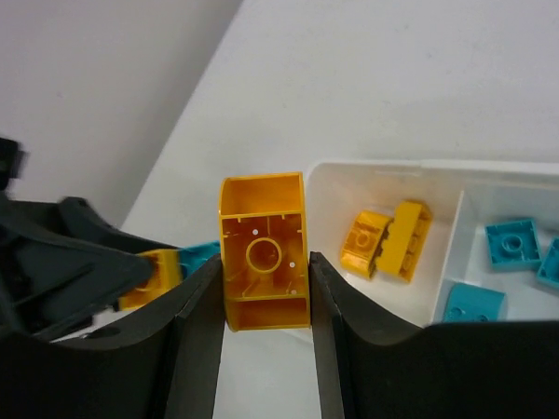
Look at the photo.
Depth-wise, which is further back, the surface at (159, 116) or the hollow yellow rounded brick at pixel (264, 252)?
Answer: The surface at (159, 116) is farther.
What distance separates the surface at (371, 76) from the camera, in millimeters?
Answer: Estimated at 431 mm.
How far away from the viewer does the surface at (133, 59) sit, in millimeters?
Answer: Its depth is about 658 mm.
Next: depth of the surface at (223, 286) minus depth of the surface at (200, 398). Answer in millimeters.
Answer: Depth difference is 35 mm.
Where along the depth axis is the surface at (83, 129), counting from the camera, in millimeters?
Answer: About 638 mm from the camera.
